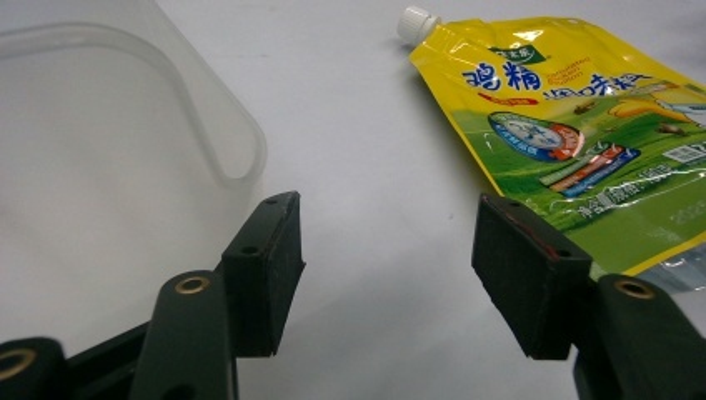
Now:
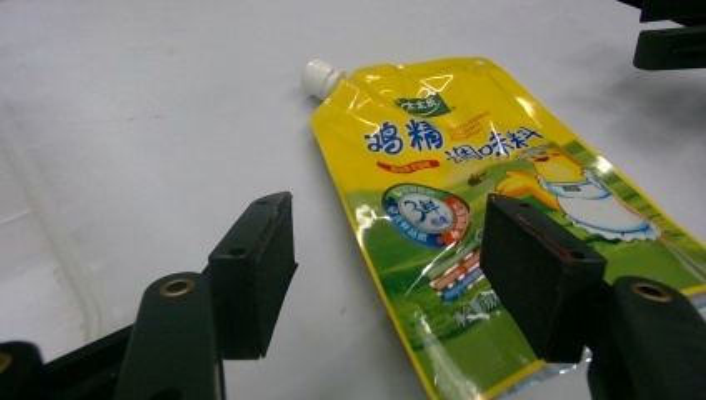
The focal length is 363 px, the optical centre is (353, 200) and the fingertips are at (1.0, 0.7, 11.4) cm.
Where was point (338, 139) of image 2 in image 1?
[439, 72]
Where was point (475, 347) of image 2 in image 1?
[607, 233]
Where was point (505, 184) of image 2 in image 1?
[619, 108]
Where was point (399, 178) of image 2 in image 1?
[500, 107]
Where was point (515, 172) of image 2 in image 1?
[629, 99]
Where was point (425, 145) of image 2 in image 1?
[522, 85]
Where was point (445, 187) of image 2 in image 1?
[548, 118]
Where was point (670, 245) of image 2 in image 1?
out of view
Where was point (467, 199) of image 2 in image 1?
[574, 125]
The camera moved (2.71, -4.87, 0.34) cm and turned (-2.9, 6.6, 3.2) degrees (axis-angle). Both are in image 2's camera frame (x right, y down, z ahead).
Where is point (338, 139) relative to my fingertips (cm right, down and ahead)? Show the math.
Same point in image 1: (439, 72)
Lens distortion: small
Corrected for the turn = (439, 72) rotated by (2.9, -6.6, -3.2) degrees = (389, 50)
Parallax in y = 50 − 139 = -89 px
Pixels from centre = 50 − 200 = -150 px
Depth = (focal length × move down − pixels from centre × move ahead) ÷ parallax = (363 × (-4.87) − (-150) × 0.34) ÷ (-89) = (-1767.81 − (-51)) ÷ (-89) = -1716.81 ÷ (-89) = 19.3 cm
Right of the camera = (x − centre x) × depth ÷ focal length = (338 − 353) × 19.3 ÷ 363 = -0.8 cm
Down from the camera = (y − centre y) × depth ÷ focal length = (139 − 200) × 19.3 ÷ 363 = -3.2 cm
From the fingertips = (right, down, depth) − fingertips = (-0.8, -3.2, 19.3) − (1.0, 0.7, 11.4) = (-1.8, -3.9, 7.9) cm
Between the fingers? no
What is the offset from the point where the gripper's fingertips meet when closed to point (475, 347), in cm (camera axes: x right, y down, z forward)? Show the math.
Same point in image 1: (607, 233)
Lens distortion: small
Corrected for the turn = (607, 233) rotated by (2.9, -6.6, -3.2) degrees = (549, 201)
Parallax in y = 201 − 347 = -146 px
Pixels from centre = 201 − 200 = 1 px
Depth = (focal length × move down − pixels from centre × move ahead) ÷ parallax = (363 × (-4.87) − 1 × 0.34) ÷ (-146) = (-1767.81 − 0.34) ÷ (-146) = -1768.15 ÷ (-146) = 12.1 cm
Right of the camera = (x − centre x) × depth ÷ focal length = (475 − 353) × 12.1 ÷ 363 = 4.1 cm
Down from the camera = (y − centre y) × depth ÷ focal length = (347 − 200) × 12.1 ÷ 363 = 4.9 cm
From the fingertips = (right, down, depth) − fingertips = (4.1, 4.9, 12.1) − (1.0, 0.7, 11.4) = (3.1, 4.2, 0.7) cm
Between the fingers? no
